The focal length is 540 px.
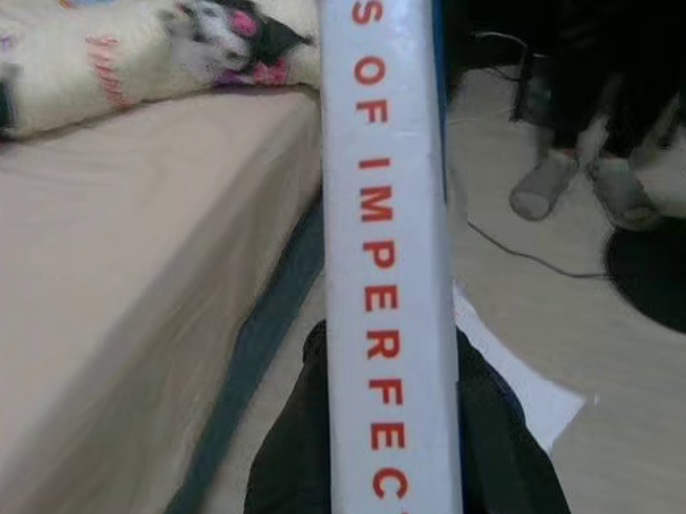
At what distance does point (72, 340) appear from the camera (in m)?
0.551

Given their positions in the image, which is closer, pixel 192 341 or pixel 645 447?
pixel 192 341

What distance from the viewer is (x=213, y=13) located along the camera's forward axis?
76.7cm

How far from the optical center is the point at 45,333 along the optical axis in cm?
55.4

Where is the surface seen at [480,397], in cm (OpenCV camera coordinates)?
(1.9, 2.0, 7.4)

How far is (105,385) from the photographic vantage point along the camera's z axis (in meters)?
0.559

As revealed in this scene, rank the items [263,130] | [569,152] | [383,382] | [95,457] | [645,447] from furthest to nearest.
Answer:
[569,152]
[645,447]
[263,130]
[95,457]
[383,382]

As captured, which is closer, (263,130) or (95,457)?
(95,457)

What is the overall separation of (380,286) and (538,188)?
1311 millimetres

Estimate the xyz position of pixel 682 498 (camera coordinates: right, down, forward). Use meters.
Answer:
(0.549, 0.391, 0.855)

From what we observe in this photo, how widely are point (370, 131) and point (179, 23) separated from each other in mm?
800

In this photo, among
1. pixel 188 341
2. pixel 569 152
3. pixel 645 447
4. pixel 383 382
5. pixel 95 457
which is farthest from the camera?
pixel 569 152

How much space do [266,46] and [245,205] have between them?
24.4cm

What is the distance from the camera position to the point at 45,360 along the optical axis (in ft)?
1.753

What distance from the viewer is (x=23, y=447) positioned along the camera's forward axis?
1.591 feet

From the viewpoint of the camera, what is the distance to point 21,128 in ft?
2.370

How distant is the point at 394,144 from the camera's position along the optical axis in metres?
0.063

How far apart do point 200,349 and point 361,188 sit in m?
0.678

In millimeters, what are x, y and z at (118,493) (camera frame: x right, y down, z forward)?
(-260, 274, 617)

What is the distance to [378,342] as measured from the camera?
6.2cm

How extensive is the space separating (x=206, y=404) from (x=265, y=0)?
1.971ft

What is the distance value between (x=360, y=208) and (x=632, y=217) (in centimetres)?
135.7
